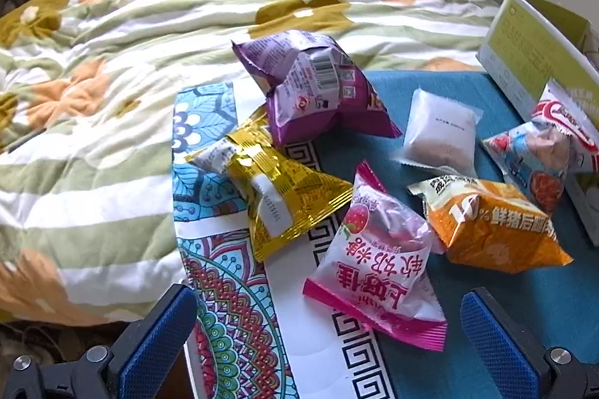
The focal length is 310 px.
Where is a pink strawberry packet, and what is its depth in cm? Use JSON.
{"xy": [377, 265], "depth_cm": 18.8}
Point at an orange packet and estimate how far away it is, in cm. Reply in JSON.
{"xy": [494, 227], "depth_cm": 18.3}
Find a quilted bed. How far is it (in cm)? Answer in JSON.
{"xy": [76, 117], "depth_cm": 49.0}
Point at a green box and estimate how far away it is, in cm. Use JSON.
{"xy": [586, 102], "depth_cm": 22.1}
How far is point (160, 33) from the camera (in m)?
0.620
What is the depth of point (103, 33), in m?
0.592
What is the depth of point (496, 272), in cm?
23.5
